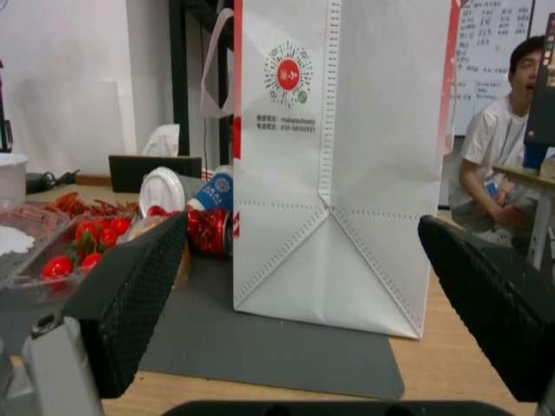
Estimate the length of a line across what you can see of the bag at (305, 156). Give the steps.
Real size ≈ 18.4 cm
Edge pixels: (233, 149), (440, 169)
Size in pixels = √((440 − 233)² + (169 − 149)²) = 208 px
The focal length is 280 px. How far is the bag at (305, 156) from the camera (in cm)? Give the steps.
Distance = focal length × real size ÷ size in pixels = 280 × 18.4 ÷ 208 = 24.8 cm
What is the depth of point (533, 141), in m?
1.025
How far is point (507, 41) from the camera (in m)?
2.170
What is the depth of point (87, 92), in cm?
78.1
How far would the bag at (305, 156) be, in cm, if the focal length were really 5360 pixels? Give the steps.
Distance = focal length × real size ÷ size in pixels = 5360 × 18.4 ÷ 208 = 474.2 cm
